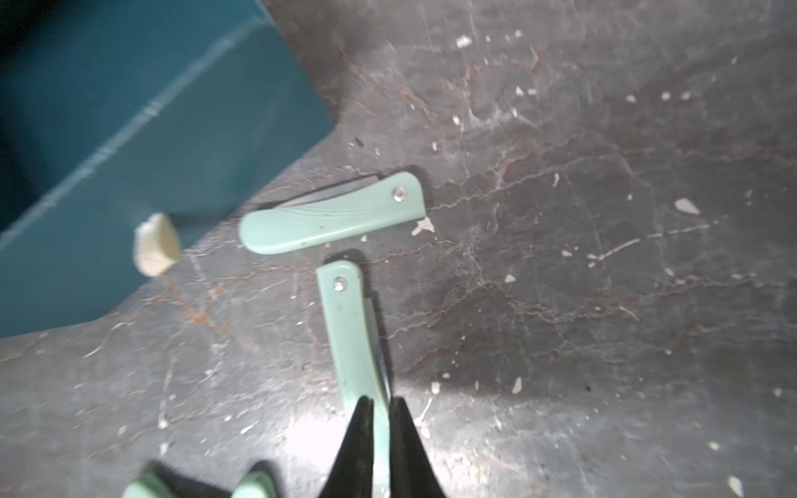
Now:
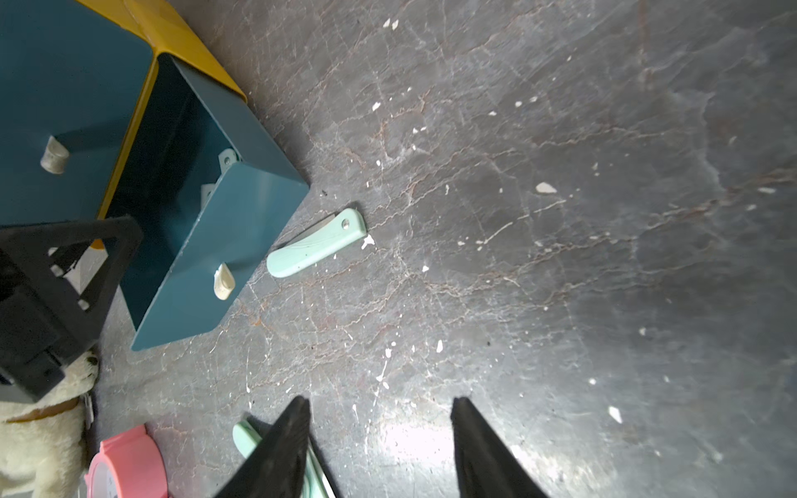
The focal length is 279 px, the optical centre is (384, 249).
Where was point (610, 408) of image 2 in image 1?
[731, 480]
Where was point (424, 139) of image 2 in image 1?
[532, 106]
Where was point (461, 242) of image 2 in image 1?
[567, 252]
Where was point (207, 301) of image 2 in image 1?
[111, 272]
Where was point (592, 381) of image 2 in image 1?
[714, 446]
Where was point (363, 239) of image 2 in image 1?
[417, 221]
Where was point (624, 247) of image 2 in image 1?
[770, 293]
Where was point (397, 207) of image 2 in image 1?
[478, 188]
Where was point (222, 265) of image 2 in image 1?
[159, 216]
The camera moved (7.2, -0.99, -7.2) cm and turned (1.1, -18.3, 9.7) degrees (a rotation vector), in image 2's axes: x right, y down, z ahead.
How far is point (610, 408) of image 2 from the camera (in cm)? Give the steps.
In image 1: (731, 480)
Lens distortion: small, but non-square pixels can throw off triangulation
Depth by eye ≈ 13.1 cm
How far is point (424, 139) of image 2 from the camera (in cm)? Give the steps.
In image 1: (532, 106)
Lens distortion: small, but non-square pixels can throw off triangulation
Depth by eye ≈ 17.9 cm
